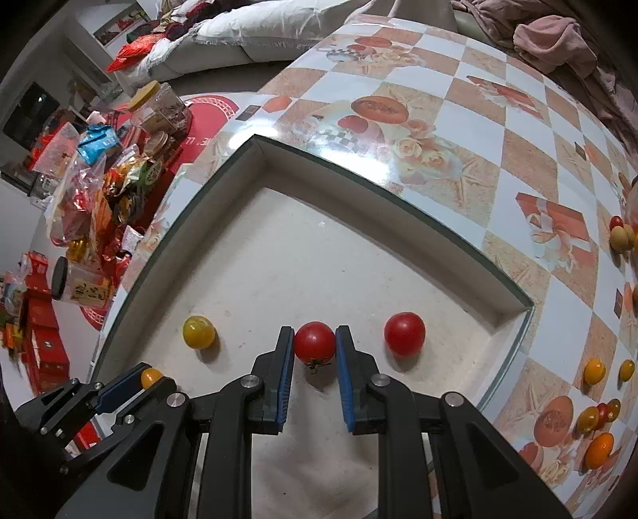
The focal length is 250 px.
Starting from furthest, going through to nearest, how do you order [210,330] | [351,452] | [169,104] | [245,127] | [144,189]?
[169,104] > [144,189] > [245,127] > [210,330] > [351,452]

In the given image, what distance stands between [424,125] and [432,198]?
7.6 cm

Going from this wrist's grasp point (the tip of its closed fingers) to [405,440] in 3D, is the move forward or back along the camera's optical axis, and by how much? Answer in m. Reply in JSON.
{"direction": "back", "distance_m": 0.081}

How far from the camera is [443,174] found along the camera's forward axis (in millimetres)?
151

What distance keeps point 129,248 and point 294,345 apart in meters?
0.46

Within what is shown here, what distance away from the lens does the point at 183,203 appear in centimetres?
19.8

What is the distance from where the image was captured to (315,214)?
162mm

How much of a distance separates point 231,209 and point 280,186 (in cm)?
4.2

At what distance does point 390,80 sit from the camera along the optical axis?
0.19 m

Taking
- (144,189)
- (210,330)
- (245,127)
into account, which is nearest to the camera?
(210,330)

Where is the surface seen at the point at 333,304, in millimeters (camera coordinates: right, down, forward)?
(12, 19, 144)

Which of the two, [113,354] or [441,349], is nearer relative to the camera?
[441,349]

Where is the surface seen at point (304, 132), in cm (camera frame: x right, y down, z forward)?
(-0.7, -12.1, 18.7)

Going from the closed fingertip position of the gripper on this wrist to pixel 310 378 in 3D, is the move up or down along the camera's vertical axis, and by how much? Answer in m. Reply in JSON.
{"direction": "down", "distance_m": 0.025}

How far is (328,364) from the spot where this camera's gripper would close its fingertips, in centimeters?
1.8

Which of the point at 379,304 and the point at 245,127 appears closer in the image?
the point at 379,304

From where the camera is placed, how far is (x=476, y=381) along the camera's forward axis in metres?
0.10

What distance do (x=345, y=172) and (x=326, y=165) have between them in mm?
13

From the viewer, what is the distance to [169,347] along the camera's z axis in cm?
15.8

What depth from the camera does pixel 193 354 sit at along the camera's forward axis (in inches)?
6.00

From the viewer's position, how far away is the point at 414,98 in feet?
0.58

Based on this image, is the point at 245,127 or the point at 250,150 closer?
the point at 250,150

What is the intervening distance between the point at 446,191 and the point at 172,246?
198mm

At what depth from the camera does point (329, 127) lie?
0.18 m

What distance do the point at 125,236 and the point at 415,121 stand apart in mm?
537

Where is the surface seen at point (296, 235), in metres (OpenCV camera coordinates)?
(-0.011, -0.024, 0.161)

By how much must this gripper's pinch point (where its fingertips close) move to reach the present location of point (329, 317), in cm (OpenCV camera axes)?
(0.8, -1.0, 1.3)
